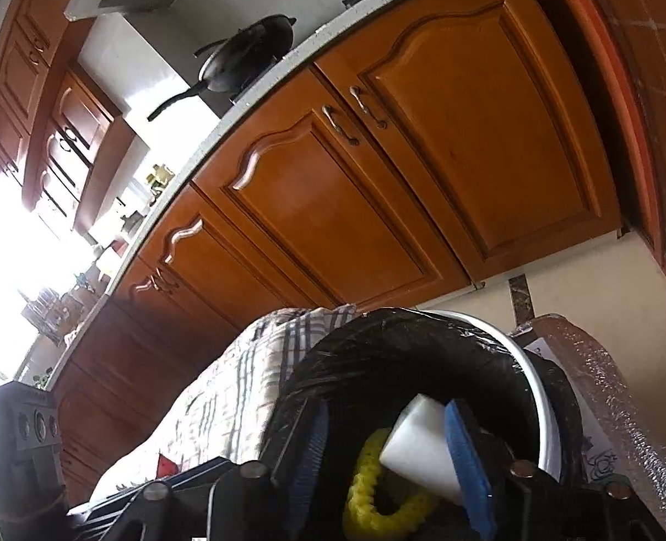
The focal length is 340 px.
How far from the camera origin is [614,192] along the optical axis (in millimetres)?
590

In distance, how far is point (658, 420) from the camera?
0.341 m

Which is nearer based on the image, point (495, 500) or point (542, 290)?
point (495, 500)

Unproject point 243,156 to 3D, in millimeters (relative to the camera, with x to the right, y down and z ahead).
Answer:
(-222, -282, 783)

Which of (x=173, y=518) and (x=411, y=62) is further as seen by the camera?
(x=411, y=62)

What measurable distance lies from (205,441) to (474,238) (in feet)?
2.388

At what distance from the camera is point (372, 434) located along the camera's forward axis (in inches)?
9.23

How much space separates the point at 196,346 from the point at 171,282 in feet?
1.224

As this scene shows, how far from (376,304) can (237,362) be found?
25.33 inches

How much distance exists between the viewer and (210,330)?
1.305m

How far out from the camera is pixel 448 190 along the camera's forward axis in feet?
2.387

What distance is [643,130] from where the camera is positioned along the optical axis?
389 millimetres

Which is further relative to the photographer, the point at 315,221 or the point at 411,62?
the point at 315,221

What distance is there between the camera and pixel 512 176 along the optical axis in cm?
66.1

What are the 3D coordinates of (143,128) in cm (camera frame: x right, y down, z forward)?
(-76.1, -57.9, 111.4)

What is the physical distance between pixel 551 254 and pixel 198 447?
88.2 centimetres

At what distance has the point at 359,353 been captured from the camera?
9.63 inches

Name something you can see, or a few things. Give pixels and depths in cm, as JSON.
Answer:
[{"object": "bin wall", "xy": [547, 426], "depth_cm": 10.6}]
